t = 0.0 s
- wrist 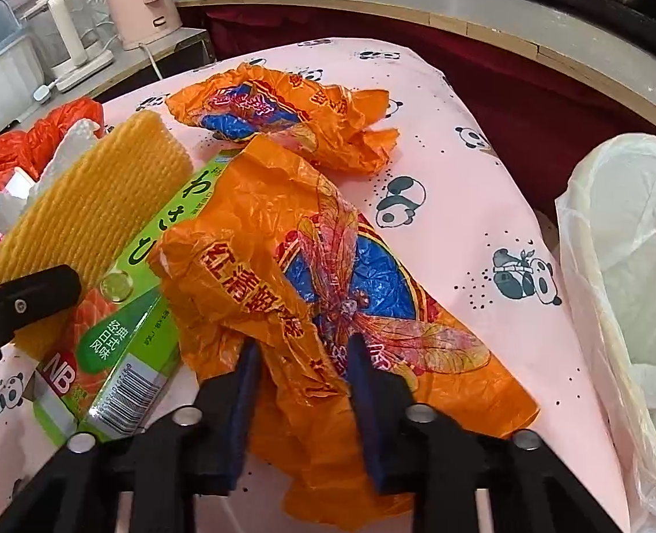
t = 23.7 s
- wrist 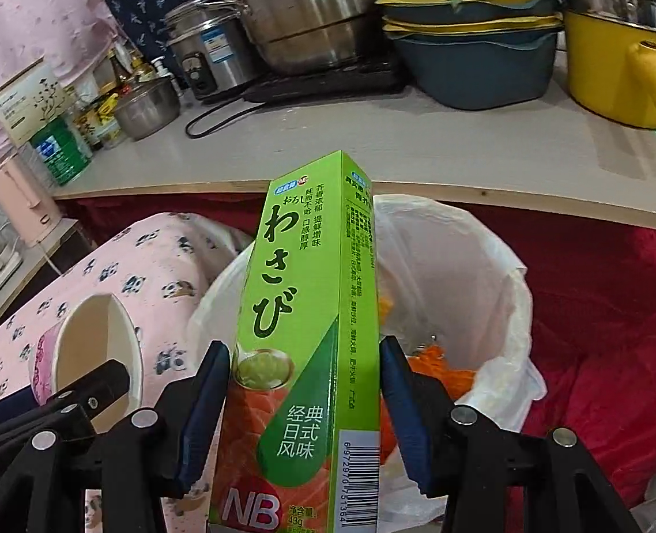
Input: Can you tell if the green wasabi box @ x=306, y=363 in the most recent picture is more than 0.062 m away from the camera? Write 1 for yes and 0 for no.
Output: 1
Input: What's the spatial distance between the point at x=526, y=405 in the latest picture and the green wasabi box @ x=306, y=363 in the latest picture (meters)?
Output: 0.184 m
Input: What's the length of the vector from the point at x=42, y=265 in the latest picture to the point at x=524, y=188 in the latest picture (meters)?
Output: 0.927 m
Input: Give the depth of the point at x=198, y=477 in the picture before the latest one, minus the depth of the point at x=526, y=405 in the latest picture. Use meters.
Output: -0.142 m
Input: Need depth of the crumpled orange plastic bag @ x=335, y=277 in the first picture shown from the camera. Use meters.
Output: 0.109 m
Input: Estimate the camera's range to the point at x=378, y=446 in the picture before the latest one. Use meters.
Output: 0.070 m
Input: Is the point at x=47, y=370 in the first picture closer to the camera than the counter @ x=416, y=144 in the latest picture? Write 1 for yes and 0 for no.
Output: 1
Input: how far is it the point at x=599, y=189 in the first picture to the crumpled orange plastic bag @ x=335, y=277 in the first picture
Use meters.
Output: 0.166 m
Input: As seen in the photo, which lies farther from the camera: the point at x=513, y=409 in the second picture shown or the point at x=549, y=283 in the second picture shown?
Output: The point at x=549, y=283 in the second picture shown
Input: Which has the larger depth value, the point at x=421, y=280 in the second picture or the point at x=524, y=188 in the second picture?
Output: The point at x=421, y=280 in the second picture
